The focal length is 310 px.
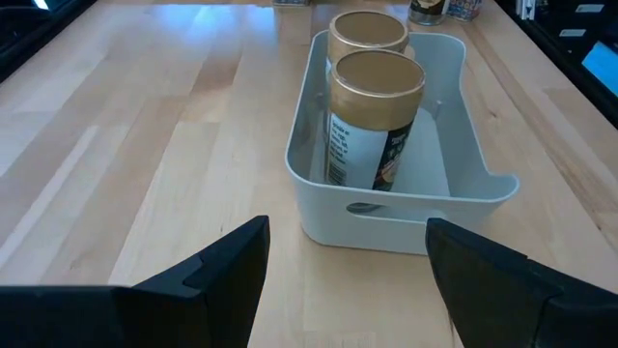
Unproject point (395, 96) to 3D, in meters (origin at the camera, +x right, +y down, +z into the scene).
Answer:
(0.048, -0.046, 0.178)

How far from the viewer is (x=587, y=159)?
0.301 meters

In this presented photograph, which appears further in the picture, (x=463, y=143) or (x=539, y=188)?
(x=539, y=188)

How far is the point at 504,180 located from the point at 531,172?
137 millimetres

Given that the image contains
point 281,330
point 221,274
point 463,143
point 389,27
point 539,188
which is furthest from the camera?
point 539,188

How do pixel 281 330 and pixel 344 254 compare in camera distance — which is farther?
pixel 344 254

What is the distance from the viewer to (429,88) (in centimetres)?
32.5

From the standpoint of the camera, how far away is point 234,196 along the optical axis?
10.78 inches

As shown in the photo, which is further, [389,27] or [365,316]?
[389,27]

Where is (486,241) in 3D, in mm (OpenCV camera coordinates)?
(47, 17, 84)

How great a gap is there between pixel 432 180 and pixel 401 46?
0.395 ft

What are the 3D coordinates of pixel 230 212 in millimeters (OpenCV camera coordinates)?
(-69, 29, 263)

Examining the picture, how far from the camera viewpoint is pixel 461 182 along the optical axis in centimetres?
24.9

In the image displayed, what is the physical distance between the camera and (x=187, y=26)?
0.484 meters

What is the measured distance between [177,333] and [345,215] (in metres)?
0.153

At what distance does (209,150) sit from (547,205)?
31.2 cm

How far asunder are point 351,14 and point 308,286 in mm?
205

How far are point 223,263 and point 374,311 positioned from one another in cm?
16.9

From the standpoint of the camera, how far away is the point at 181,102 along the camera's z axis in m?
0.359

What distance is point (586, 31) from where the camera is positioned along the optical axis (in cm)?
59.7

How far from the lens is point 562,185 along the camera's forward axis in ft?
0.920

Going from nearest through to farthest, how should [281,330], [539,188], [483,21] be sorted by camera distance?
1. [281,330]
2. [539,188]
3. [483,21]

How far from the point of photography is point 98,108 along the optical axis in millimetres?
355
